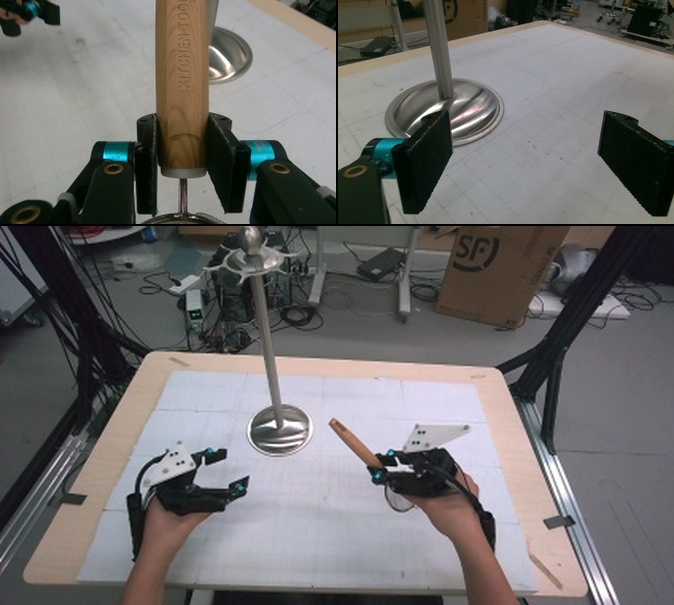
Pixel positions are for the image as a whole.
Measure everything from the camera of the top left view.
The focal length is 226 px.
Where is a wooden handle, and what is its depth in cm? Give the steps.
Pixel: (182, 78)
Opposite edges: (157, 89), (207, 89)
Size in the image = 207 − 157 = 50 px
Physical size ≈ 2.2 cm
Distance from the camera = focal length × physical size / size in the image = 226 × 2.2 / 50 = 9.9 cm
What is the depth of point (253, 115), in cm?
27.8
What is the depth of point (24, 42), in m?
0.38
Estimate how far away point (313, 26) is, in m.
0.39
